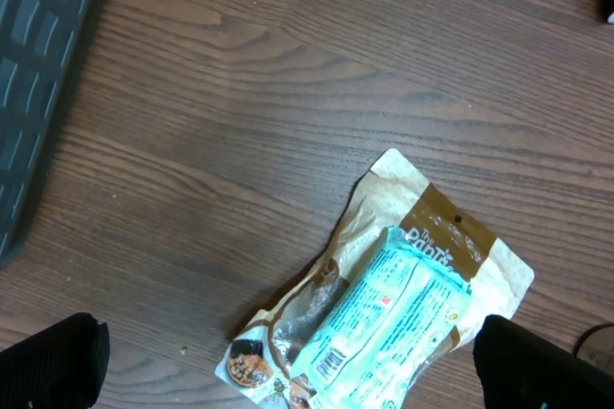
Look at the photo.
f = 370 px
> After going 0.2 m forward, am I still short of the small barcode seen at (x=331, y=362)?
no
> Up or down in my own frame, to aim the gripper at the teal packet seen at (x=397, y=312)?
It's down.
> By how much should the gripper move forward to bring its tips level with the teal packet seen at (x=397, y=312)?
The teal packet seen at (x=397, y=312): 0.123 m.
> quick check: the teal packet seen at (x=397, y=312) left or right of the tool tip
From what I can see, right.
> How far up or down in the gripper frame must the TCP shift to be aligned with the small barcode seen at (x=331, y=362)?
0.139 m down.
